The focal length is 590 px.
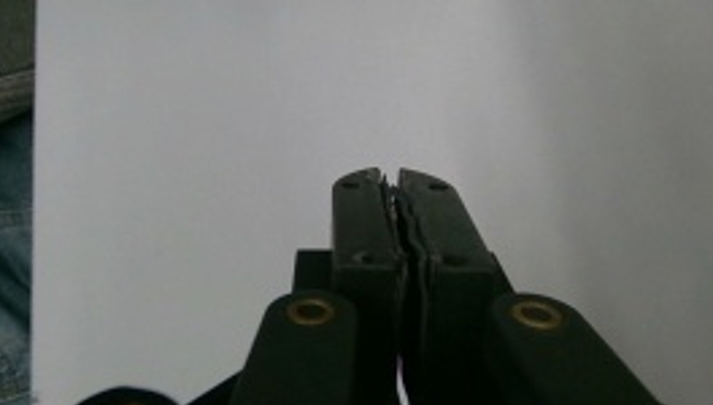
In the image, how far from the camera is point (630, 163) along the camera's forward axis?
174 millimetres

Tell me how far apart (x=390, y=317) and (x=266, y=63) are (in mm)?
145

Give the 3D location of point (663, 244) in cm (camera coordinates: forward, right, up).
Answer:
(16.7, 8.5, -1.1)

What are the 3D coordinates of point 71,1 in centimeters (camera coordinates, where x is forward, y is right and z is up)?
(22.1, -11.2, 7.9)

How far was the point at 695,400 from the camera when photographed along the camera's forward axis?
6.12 inches

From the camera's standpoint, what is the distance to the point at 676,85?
0.586 ft

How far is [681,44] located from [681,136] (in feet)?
0.100

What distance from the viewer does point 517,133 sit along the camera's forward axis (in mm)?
182

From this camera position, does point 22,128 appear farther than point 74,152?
Yes

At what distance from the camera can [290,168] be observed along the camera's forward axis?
190 millimetres

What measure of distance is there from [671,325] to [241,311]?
120mm

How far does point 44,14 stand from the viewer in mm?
220

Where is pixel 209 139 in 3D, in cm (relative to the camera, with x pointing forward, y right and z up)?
(19.8, -5.0, 2.2)

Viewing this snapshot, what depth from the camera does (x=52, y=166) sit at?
203 mm

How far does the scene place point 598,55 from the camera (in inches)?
7.29

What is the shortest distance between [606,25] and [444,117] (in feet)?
0.195

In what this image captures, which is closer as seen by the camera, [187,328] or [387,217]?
[387,217]

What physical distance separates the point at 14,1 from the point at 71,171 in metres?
1.106

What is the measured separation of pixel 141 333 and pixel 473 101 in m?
0.128

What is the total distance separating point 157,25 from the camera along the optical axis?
0.701ft

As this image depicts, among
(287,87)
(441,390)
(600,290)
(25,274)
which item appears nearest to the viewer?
(441,390)

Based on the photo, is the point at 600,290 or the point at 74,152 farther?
the point at 74,152

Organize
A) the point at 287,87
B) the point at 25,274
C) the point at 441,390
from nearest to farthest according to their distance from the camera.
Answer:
1. the point at 441,390
2. the point at 287,87
3. the point at 25,274
